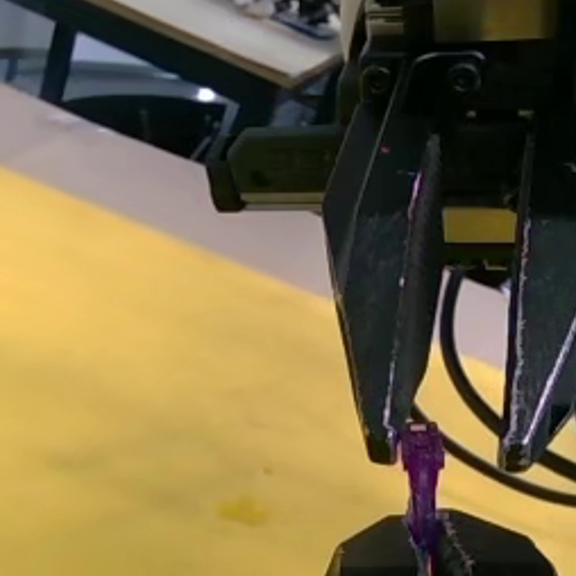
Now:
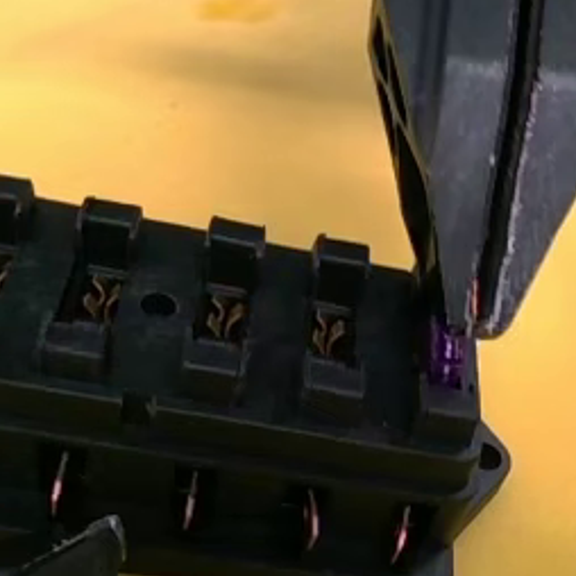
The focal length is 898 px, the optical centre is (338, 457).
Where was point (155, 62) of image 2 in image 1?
[183, 549]
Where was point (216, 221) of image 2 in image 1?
out of view
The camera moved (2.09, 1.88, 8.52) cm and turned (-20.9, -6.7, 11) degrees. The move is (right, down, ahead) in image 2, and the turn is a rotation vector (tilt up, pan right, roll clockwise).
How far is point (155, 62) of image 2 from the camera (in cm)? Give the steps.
In image 1: (183, 549)
Lens distortion: small
Corrected for the turn = (183, 549) rotated by (20.9, 6.7, -11) degrees = (276, 237)
Disparity in y = 237 - 62 = 175 px
Pixels from centre = 237 - 457 = -220 px
Depth = (focal length · move down - pixels from centre · move ahead) / disparity = (898 · 1.88 - (-220) · 8.52) / 175 = (1688.24 - (-1874.4)) / 175 = 3562.64 / 175 = 20.4 cm
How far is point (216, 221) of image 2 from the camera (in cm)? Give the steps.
In image 1: out of view, so can't triangulate
Estimated depth ≈ 12.0 cm
